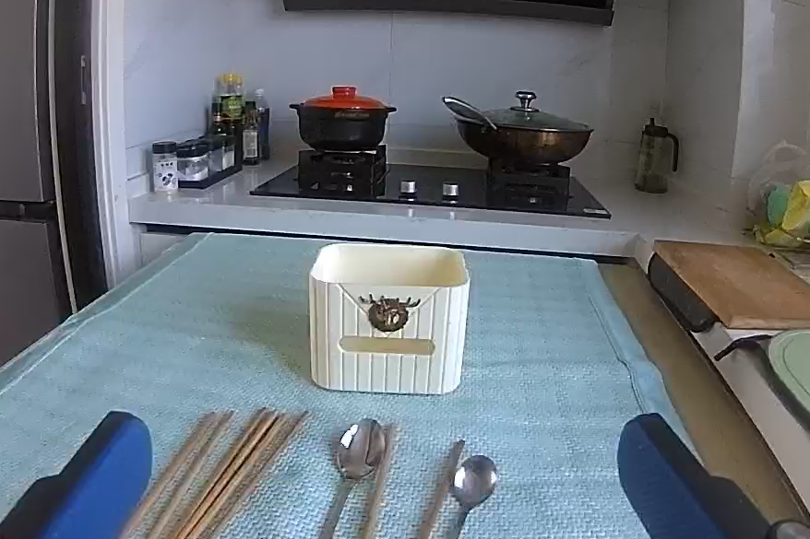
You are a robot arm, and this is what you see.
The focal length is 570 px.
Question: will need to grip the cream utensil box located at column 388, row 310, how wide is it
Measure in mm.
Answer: 157 mm

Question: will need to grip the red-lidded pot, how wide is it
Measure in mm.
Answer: 203 mm

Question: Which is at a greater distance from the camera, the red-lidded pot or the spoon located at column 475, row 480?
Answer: the red-lidded pot

